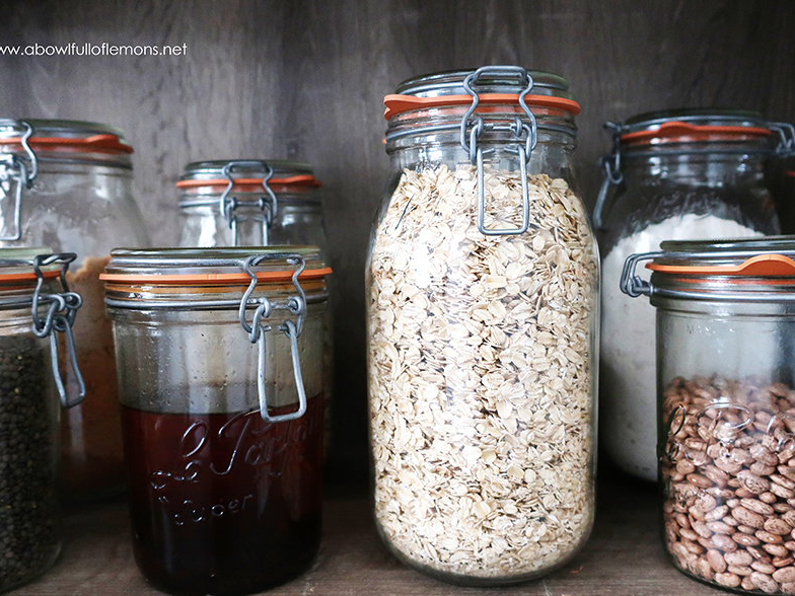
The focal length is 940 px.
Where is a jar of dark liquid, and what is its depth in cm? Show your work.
Pixel: (221, 412)
Opposite edges: (215, 250), (227, 594)
Apparent size = √((227 - 215)² + (594 - 250)²) = 344 px
Actual size ≈ 16.7 cm
Distance from the camera = focal length × actual size / apparent size = 940 × 16.7 / 344 = 45.6 cm
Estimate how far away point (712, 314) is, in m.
0.462
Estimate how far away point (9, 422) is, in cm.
45.9
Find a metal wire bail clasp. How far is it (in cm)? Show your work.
Pixel: (284, 326)
Opposite edges: (272, 253), (282, 422)
Apparent size = √((282 - 272)² + (422 - 253)²) = 169 px
Actual size ≈ 7.9 cm
Distance from the camera = focal length × actual size / apparent size = 940 × 7.9 / 169 = 43.9 cm
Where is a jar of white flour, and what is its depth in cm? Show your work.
Pixel: (661, 209)
Opposite edges: (606, 452), (710, 112)
Apparent size = √((710 - 606)² + (452 - 112)²) = 356 px
Actual size ≈ 21.2 cm
Distance from the camera = focal length × actual size / apparent size = 940 × 21.2 / 356 = 56.0 cm
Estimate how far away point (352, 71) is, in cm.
62.2
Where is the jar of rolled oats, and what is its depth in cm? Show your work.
Pixel: (481, 329)
Opposite edges: (481, 70), (485, 581)
Apparent size = √((485 - 481)² + (581 - 70)²) = 511 px
Actual size ≈ 24.6 cm
Distance from the camera = focal length × actual size / apparent size = 940 × 24.6 / 511 = 45.3 cm
